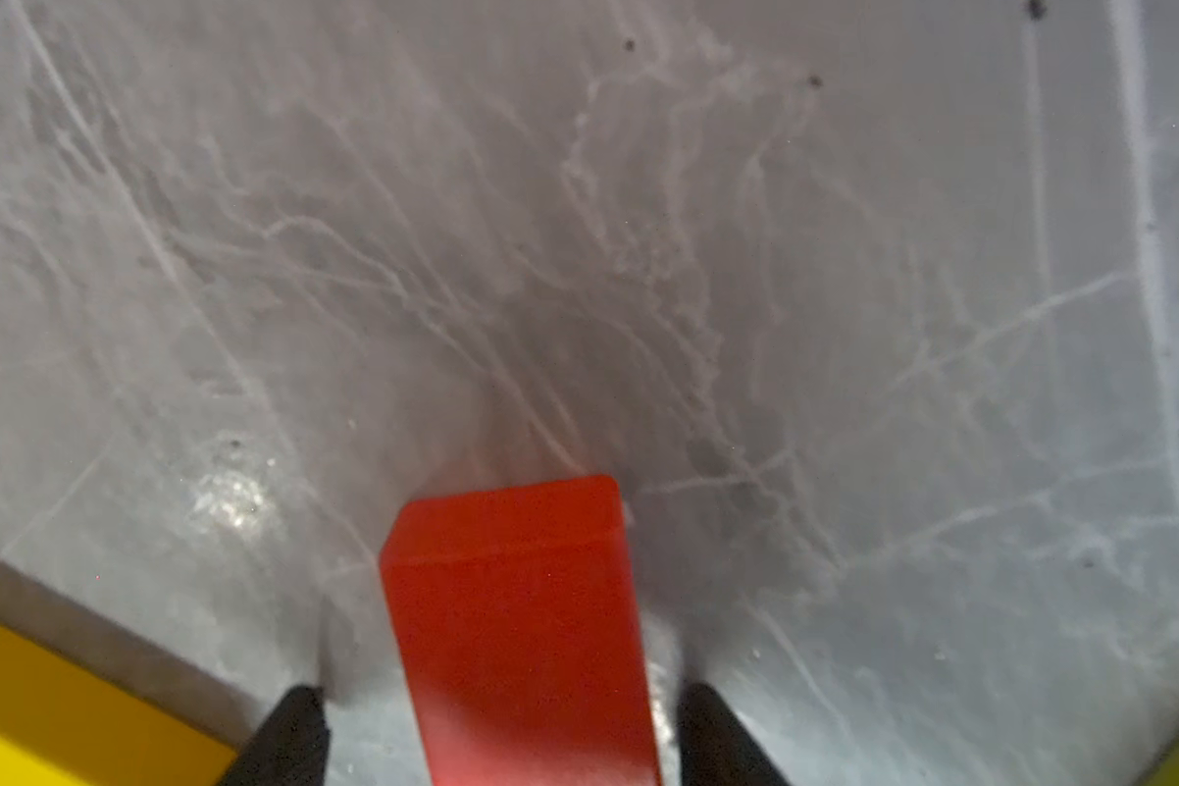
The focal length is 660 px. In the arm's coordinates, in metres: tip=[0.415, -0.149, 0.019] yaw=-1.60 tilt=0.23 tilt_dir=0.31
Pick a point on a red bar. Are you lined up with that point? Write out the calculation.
Red bar: pixel (532, 584)
Going straight down, the gripper lands at: (496, 729)
Gap right in the picture ≈ 0.005 m
Gap up in the picture ≈ 0.028 m
Picture right, in the arm's axes = (cos(yaw), sin(yaw)) = (cos(-1.60), sin(-1.60)) = (-0.029, -1.000)
Picture up, in the arm's axes = (-sin(yaw), cos(yaw)) = (1.000, -0.029)
Move = gap right × picture right + gap up × picture up = 0.005 × (-0.029, -1.000) + 0.028 × (1.000, -0.029) = (0.028, -0.006) m
Target = tip + move = (0.415, -0.149) + (0.028, -0.006) = (0.443, -0.155) m
Length of the move = √(0.028² + (-0.006)²) = 0.029 m
Lined up (within 0.02 m)? 0.029 ≥ 0.02, so no
